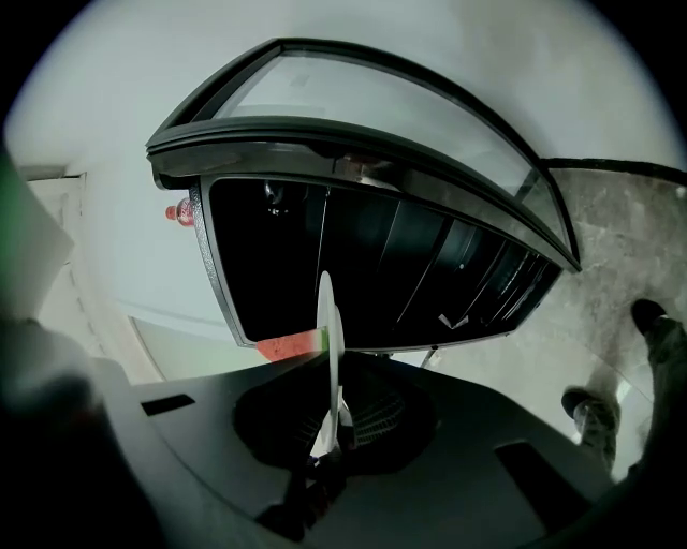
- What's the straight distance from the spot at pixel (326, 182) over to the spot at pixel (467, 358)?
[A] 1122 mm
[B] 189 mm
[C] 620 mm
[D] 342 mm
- A
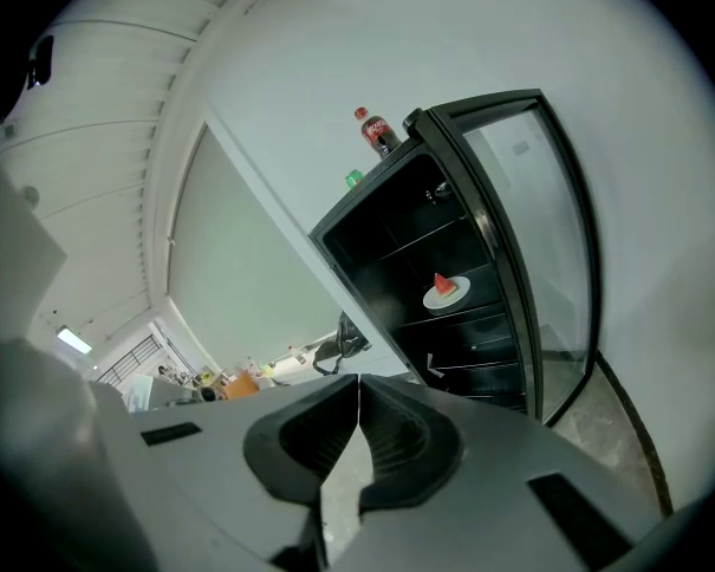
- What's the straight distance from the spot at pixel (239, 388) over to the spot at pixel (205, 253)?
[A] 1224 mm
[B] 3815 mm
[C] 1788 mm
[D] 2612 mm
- C
